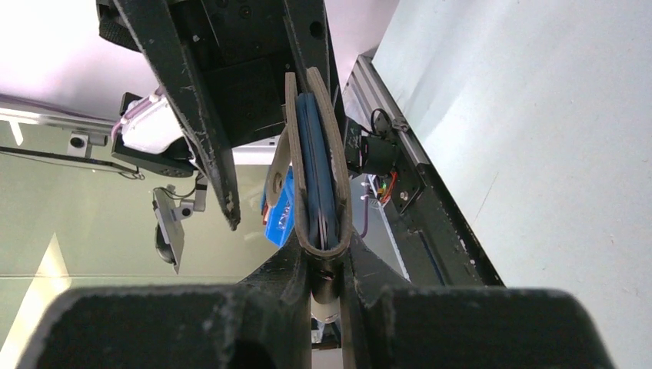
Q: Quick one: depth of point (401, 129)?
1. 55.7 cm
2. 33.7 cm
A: 1
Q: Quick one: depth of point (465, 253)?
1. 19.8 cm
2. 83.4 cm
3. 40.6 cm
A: 3
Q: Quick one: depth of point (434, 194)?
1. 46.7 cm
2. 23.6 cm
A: 1
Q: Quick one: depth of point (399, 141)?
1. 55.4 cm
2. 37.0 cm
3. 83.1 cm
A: 1
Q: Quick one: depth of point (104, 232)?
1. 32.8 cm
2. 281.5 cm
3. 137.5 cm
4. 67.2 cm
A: 3
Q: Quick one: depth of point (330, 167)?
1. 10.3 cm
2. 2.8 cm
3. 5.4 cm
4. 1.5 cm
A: 1
